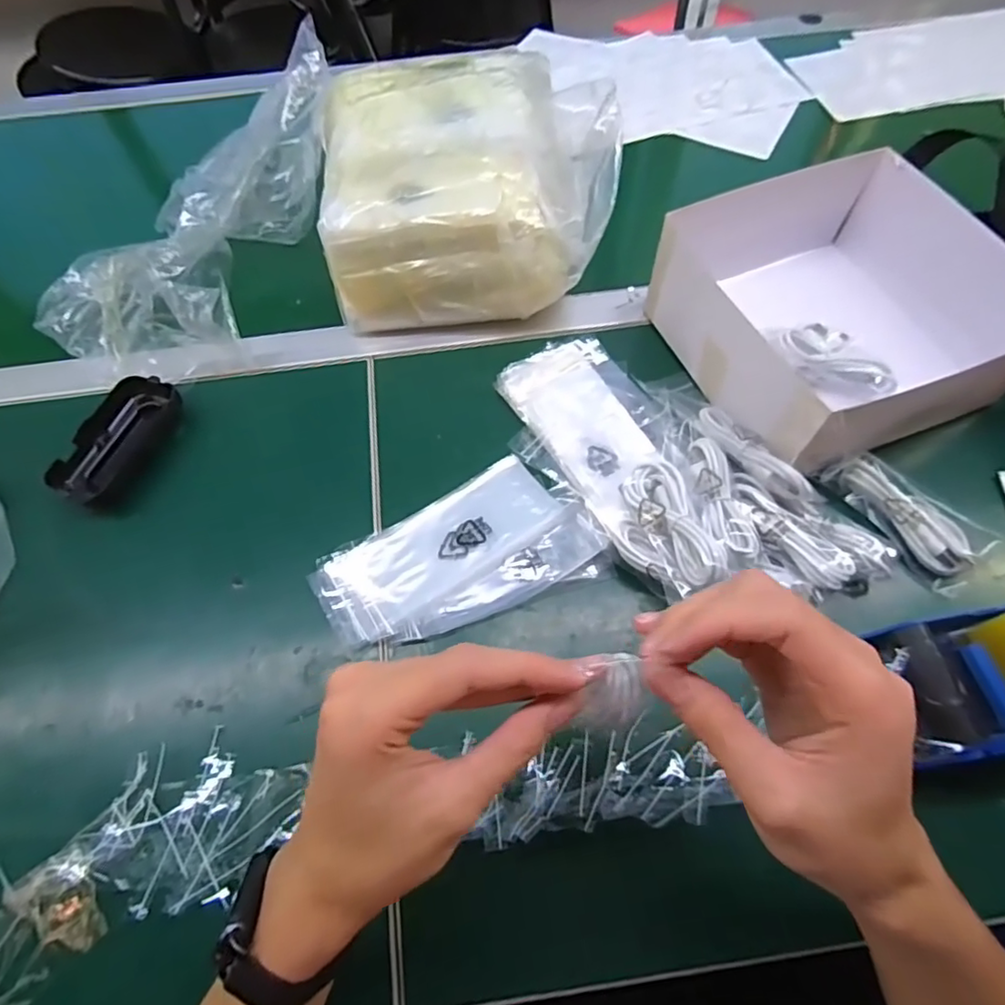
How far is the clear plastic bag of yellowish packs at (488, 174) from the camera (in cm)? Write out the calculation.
Edge pixels: (320, 195), (616, 195)
Physical size ≈ 25.9 cm
Apparent size = 616 - 320 = 296 px
Focal length ≈ 580 px
Distance from the camera = focal length * physical size / apparent size = 580 * 25.9 / 296 = 50.8 cm
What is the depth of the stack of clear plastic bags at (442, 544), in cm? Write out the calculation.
Edge pixels: (339, 638), (580, 501)
Physical size ≈ 19.7 cm
Apparent size = sqrt((580 - 339)^2 + (638 - 501)^2) = 277 px
Distance from the camera = focal length * physical size / apparent size = 580 * 19.7 / 277 = 41.2 cm
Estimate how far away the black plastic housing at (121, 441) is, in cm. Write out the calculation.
Edge pixels: (162, 381), (72, 500)
Physical size ≈ 11.7 cm
Apparent size = sqrt((162 - 72)^2 + (500 - 381)^2) = 149 px
Distance from the camera = focal length * physical size / apparent size = 580 * 11.7 / 149 = 45.5 cm
